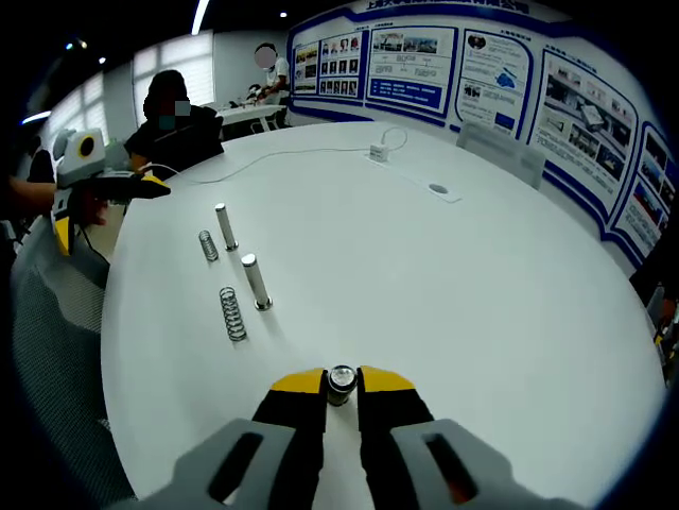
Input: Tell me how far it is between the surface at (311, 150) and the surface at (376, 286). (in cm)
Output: roughly 45.6 centimetres
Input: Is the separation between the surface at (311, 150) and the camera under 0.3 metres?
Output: no
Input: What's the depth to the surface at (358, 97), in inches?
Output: That's 94.7 inches.
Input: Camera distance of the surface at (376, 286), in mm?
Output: The surface at (376, 286) sits about 219 millimetres away.
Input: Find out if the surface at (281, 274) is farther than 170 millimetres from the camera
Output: yes
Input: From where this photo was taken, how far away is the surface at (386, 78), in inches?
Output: Close to 75.4 inches.
